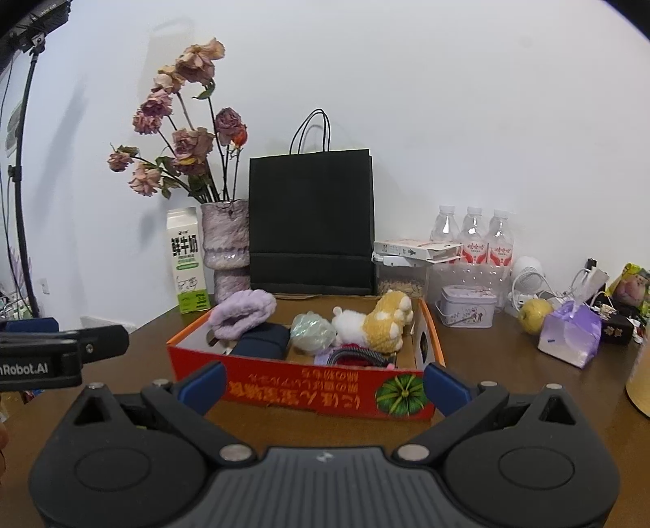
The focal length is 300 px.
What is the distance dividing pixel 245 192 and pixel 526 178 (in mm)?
672

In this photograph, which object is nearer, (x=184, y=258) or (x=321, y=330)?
(x=321, y=330)

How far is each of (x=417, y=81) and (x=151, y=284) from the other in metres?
0.938

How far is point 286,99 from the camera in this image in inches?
23.71

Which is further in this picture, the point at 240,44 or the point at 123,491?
the point at 240,44

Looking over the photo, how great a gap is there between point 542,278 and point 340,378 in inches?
20.10

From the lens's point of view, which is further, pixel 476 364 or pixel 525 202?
pixel 525 202

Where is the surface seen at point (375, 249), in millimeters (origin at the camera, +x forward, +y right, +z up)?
(596, 99, 87)

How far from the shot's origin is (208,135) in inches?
19.13

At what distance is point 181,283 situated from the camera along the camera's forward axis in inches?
24.27

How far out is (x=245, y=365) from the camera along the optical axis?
31.7cm

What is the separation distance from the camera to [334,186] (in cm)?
53.8

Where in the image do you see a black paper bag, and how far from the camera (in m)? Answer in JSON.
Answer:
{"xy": [310, 223], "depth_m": 0.572}

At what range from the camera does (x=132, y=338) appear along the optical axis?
1.681 ft

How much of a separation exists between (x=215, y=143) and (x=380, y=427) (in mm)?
713

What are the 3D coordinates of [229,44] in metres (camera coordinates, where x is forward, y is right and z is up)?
(0.573, -0.259, 0.667)

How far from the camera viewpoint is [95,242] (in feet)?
2.851

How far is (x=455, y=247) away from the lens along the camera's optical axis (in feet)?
1.715
